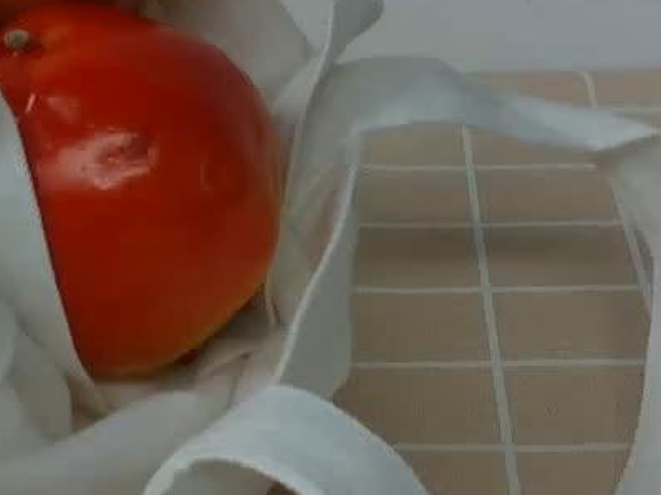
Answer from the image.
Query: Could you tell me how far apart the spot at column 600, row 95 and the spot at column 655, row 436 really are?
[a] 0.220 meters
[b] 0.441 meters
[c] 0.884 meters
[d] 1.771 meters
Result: [a] 0.220 meters
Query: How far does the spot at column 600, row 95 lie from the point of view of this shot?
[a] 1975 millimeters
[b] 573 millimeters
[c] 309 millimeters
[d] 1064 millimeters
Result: [b] 573 millimeters
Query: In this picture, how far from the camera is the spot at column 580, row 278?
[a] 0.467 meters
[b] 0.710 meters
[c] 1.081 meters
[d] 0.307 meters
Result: [a] 0.467 meters
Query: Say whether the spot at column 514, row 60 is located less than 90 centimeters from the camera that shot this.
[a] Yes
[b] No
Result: [a] Yes
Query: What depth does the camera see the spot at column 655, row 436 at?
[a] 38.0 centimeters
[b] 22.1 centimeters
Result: [a] 38.0 centimeters
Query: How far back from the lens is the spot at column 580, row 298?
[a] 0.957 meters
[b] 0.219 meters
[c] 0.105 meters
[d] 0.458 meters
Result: [d] 0.458 meters
